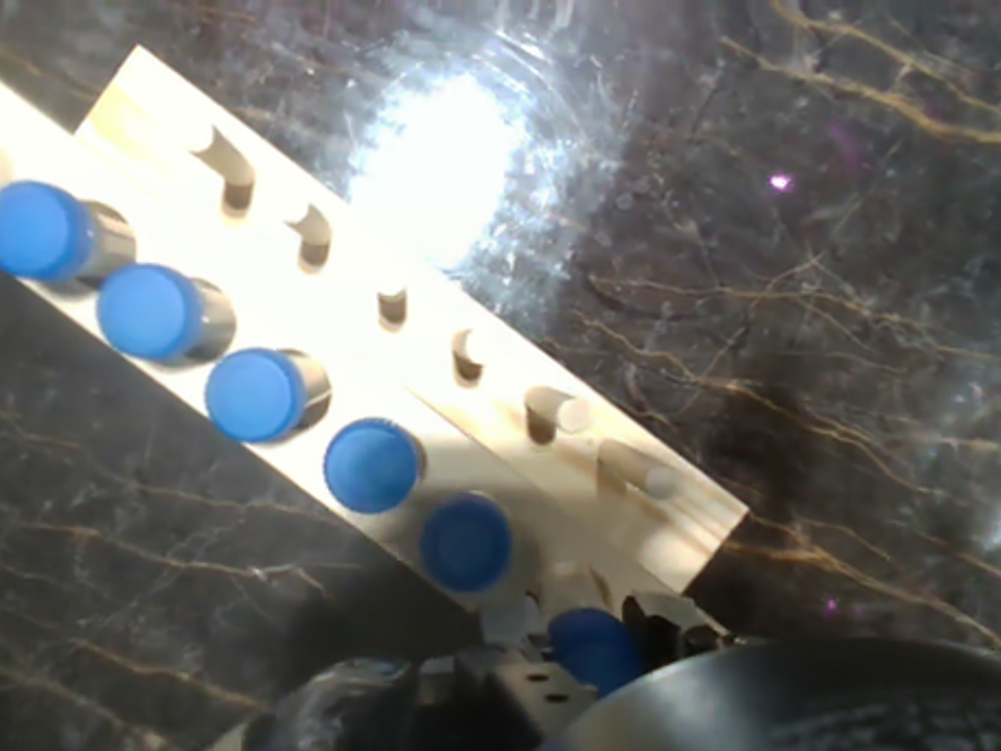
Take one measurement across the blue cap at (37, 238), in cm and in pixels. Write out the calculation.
Real span ≈ 2.0 cm
Endpoints: (37, 182), (37, 279)
Span in pixels = 279 - 182 = 97 px
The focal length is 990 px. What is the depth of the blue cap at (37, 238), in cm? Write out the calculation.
Depth = focal length * real span / span in pixels = 990 * 2.0 / 97 = 20.4 cm
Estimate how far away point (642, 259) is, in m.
0.318
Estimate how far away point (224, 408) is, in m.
0.213
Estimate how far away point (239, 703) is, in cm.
33.6
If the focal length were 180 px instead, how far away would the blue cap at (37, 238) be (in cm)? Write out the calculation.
Depth = focal length * real span / span in pixels = 180 * 2.0 / 97 = 3.7 cm
